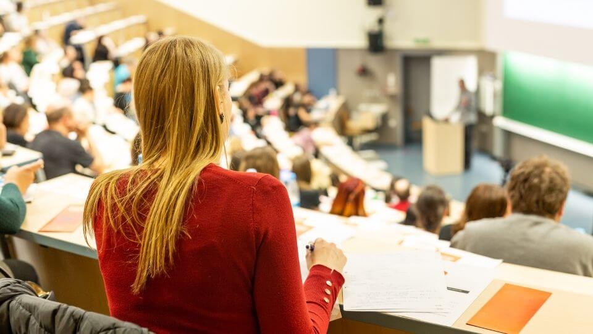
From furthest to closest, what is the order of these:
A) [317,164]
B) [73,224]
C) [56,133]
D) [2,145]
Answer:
[317,164] > [56,133] > [2,145] > [73,224]

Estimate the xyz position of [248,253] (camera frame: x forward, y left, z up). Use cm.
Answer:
(121, 9, -16)

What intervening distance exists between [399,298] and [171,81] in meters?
0.78

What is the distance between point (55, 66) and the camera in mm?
8773

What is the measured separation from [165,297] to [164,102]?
37 cm

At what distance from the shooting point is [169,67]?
1254mm

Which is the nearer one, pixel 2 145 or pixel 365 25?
pixel 2 145

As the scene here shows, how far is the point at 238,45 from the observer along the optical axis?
14.2 metres

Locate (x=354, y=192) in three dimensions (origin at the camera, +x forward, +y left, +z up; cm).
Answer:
(412, -36, -15)

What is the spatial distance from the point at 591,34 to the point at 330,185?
3540mm

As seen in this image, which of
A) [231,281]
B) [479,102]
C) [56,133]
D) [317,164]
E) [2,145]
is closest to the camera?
[231,281]

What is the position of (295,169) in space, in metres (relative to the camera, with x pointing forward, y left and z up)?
(5.92, 0.01, -0.02)

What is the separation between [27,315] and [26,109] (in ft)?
14.7

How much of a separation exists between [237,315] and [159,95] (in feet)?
1.43

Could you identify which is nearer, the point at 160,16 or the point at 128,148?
the point at 128,148

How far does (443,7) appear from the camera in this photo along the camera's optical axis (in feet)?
41.1

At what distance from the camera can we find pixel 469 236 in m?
2.54

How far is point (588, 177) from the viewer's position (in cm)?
916

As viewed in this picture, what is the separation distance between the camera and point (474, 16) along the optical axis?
12.3 metres

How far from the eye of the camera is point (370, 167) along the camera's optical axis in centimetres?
1049

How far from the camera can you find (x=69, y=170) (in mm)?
5125

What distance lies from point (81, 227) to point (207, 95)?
120cm

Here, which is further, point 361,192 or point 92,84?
point 92,84
